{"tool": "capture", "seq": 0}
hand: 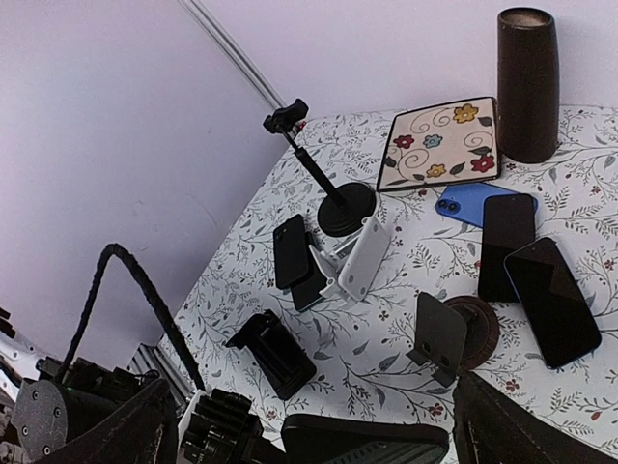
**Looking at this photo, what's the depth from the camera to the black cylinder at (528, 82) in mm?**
307

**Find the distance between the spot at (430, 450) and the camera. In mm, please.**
105

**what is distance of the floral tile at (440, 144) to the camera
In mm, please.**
530

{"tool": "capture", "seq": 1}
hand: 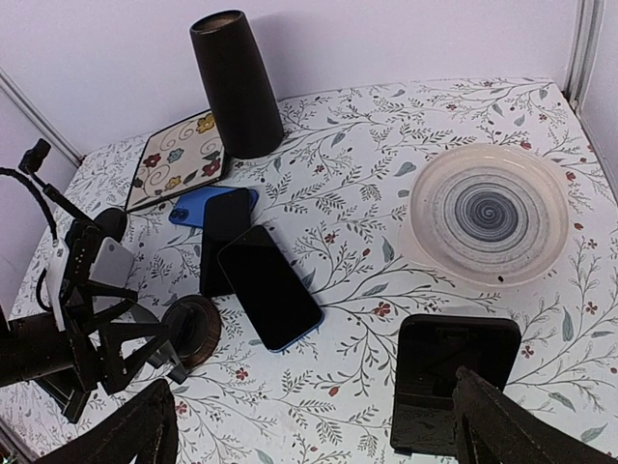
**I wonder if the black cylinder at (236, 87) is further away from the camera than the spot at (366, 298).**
Yes

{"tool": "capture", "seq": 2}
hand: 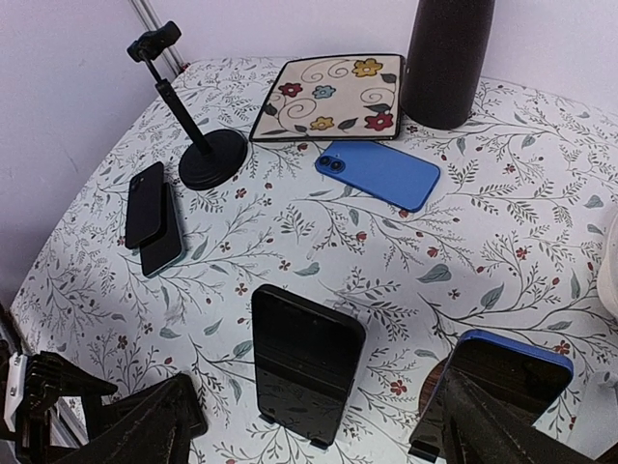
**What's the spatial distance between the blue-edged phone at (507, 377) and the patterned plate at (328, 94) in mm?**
446

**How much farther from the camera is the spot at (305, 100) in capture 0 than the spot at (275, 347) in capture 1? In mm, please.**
504

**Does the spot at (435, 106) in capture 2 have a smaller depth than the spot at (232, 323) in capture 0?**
Yes

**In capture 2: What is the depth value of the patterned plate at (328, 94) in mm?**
475

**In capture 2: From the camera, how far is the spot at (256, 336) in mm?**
203

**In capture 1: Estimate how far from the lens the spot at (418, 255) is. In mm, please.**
306

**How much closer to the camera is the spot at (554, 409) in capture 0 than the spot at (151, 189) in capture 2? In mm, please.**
226

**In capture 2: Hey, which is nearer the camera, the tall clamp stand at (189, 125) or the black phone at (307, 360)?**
black phone

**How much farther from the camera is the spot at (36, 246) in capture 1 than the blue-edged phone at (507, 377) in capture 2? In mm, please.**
529

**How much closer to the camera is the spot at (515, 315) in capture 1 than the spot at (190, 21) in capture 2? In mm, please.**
329

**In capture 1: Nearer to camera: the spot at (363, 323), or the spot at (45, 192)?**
spot at (363, 323)

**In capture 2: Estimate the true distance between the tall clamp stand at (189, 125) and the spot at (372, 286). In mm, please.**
312

